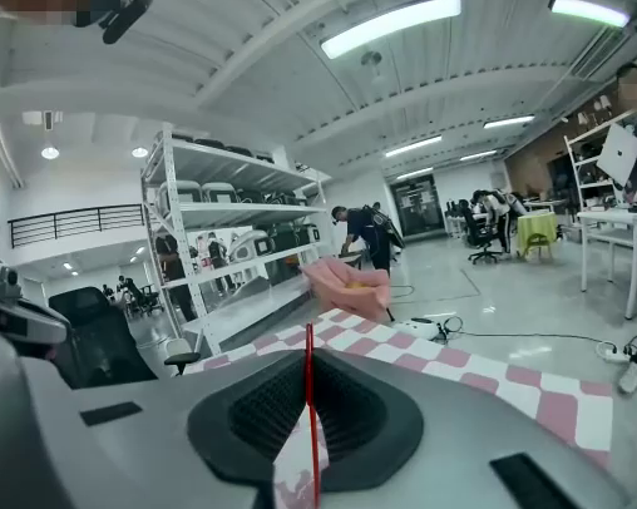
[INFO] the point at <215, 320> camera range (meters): 1.270
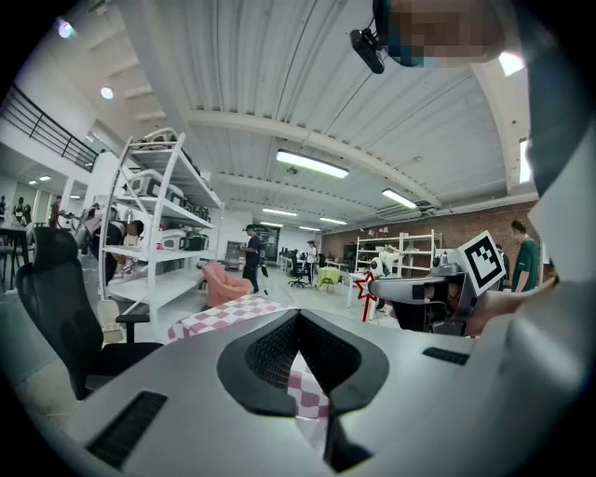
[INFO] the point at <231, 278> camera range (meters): 2.157
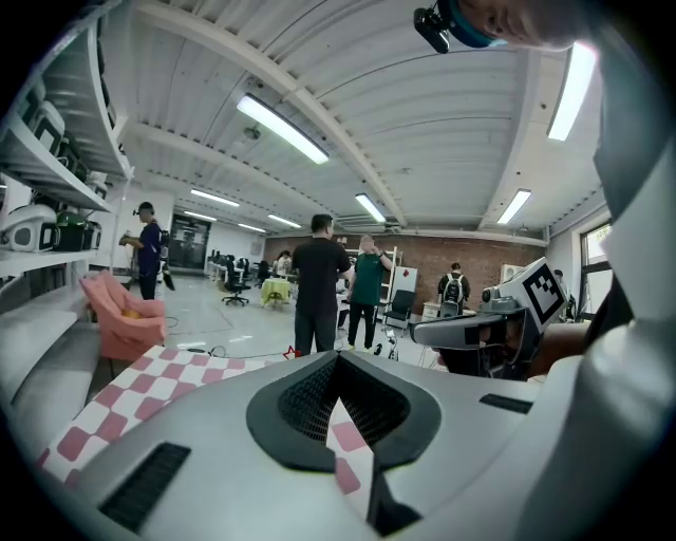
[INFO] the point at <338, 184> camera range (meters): 2.961
